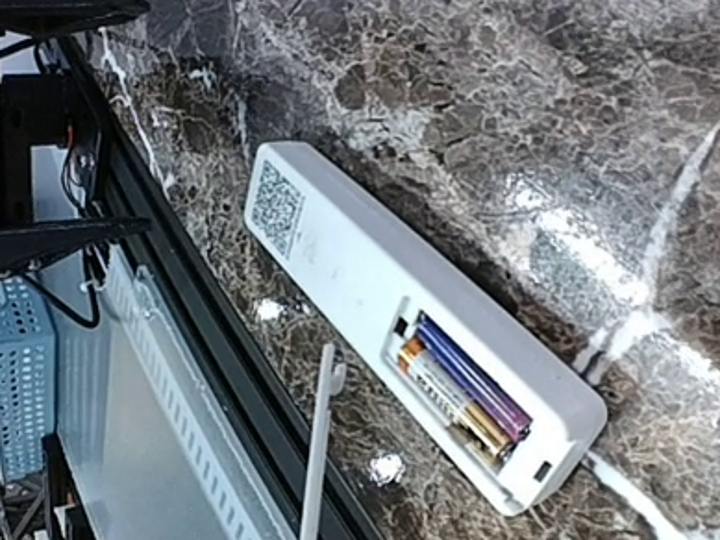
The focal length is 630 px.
* **pixel (569, 95) z distance from camera:** 147 millimeters
* **camera range to pixel (41, 137):** 457 millimeters
* **est. distance pixel (391, 333) to pixel (569, 95):** 81 millimeters
* **pixel (78, 498) z distance from camera:** 702 millimeters
* **distance camera to pixel (215, 193):** 302 millimeters
* **camera proximity pixel (84, 97) vs pixel (391, 333):** pixel (391, 333)
* **pixel (102, 457) depth (from camera):** 548 millimeters
